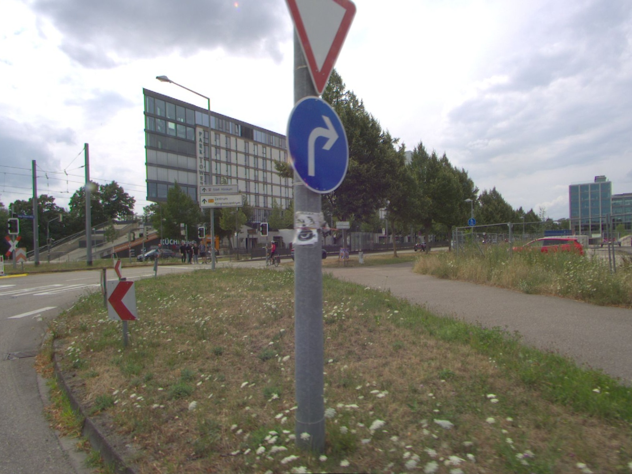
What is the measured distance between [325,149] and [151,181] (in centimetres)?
7543

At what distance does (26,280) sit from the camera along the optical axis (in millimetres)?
17800

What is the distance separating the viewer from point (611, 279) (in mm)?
7913

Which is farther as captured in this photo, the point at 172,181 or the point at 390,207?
the point at 172,181

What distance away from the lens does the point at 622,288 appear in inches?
309

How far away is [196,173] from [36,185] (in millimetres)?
46812

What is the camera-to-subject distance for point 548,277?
34.5 feet

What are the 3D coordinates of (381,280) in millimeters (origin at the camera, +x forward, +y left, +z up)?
(15322, -2626, -1676)

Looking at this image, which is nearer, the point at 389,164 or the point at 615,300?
the point at 615,300

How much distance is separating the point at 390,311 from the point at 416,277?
27.5 ft

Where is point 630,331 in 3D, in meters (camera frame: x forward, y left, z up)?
(5.84, -4.89, -1.41)

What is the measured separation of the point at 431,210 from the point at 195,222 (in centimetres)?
3490

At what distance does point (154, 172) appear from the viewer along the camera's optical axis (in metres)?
72.1

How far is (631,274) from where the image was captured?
880cm

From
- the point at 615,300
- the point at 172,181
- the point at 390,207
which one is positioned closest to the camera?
the point at 615,300

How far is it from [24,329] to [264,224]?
71.7 feet

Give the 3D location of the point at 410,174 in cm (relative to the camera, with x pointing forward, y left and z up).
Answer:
(3979, -975, 618)

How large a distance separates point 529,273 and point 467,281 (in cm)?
261

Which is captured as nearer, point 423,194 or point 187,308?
point 187,308

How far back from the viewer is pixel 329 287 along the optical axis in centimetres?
1252

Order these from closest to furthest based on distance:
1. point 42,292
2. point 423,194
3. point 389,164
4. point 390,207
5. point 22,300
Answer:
point 22,300
point 42,292
point 389,164
point 390,207
point 423,194

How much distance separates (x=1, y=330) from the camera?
7.10 meters

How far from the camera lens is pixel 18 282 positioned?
16998 mm
